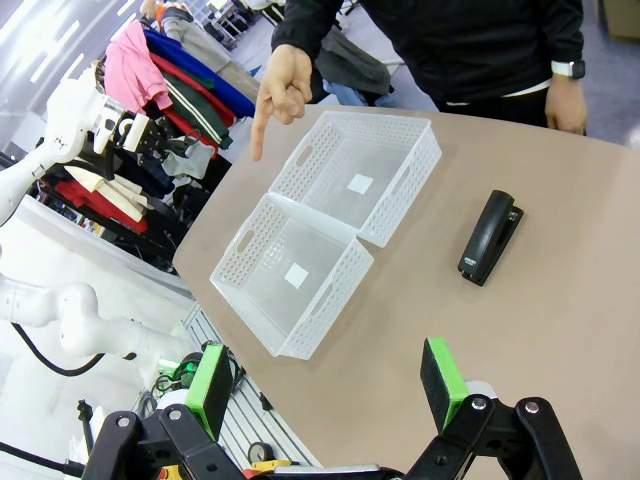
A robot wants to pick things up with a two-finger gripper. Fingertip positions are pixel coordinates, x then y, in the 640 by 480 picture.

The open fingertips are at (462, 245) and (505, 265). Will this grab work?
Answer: Yes

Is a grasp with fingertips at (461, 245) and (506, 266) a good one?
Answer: Yes

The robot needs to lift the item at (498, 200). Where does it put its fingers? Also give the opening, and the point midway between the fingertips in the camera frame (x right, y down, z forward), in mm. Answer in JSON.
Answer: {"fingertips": [[465, 233], [518, 241]], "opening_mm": 77, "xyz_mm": [221, -12, 434]}

